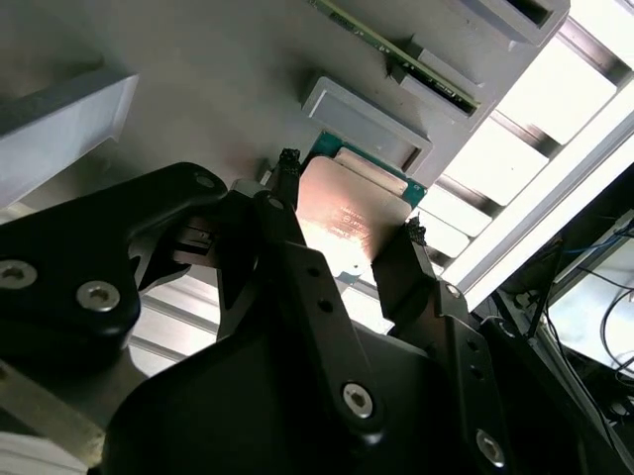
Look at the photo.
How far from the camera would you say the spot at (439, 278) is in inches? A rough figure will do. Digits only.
5
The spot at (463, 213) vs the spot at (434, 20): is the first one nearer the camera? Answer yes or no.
No.
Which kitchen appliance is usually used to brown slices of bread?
A toaster.
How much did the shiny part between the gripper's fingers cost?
The photo can't tell us.
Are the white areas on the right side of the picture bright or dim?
Very bright, nearly washed out.
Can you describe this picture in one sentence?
A black robotic gripper holds a flat, shiny metal-topped part with a green edge near a grey surface with grey holders, one of which has a thin green circuit board in it.
